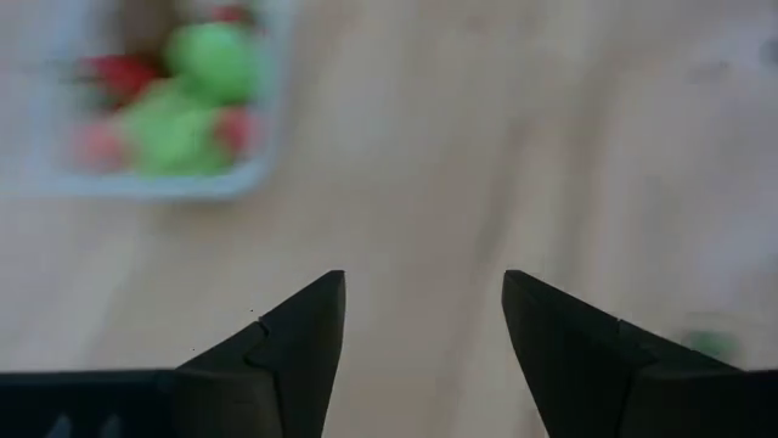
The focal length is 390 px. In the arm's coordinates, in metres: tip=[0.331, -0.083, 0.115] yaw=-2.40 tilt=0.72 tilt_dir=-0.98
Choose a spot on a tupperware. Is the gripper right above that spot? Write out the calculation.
Tupperware: pixel (159, 102)
Going straight down, the gripper lands at: (382, 332)
Offset right in the image ≈ -0.128 m
Offset up in the image ≈ 0.118 m
Image right, in the arm's axes = (cos(yaw), sin(yaw)) = (cos(-2.40), sin(-2.40)) = (-0.737, -0.675)
Image up, in the arm's axes = (-sin(yaw), cos(yaw)) = (0.675, -0.737)
Move = offset right × image right + offset up × image up = -0.128 × (-0.737, -0.675) + 0.118 × (0.675, -0.737) = (0.174, -0.001) m
New position = tip + move = (0.331, -0.083) + (0.174, -0.001) = (0.505, -0.084) m
Length of the move = √(0.174² + (-0.001)²) = 0.174 m
Lined up (within 0.02 m)? 0.174 ≥ 0.02, so no
